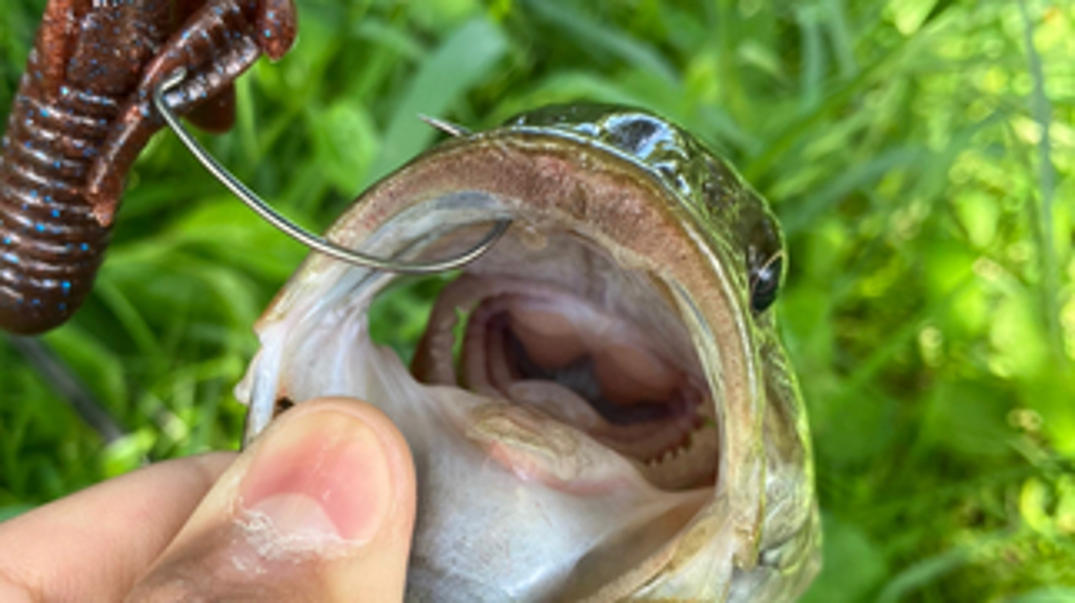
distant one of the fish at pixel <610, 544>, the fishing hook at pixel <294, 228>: fish
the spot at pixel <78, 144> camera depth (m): 0.227
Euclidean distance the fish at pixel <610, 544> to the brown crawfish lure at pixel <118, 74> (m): 0.099
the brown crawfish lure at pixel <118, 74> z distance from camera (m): 0.223
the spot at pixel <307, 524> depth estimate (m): 0.220
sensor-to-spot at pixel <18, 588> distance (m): 0.291
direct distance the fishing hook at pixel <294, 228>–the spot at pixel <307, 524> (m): 0.039
